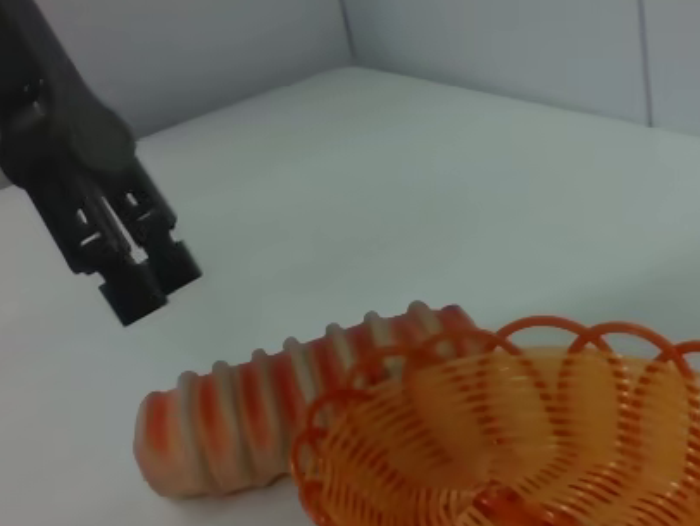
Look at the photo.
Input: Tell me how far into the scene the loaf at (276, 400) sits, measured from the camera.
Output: around 0.411m
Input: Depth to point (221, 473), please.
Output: around 0.412m
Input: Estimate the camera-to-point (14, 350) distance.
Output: around 0.615m
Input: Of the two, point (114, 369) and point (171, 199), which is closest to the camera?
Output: point (114, 369)
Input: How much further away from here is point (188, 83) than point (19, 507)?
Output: around 0.542m
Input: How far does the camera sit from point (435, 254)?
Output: around 0.599m
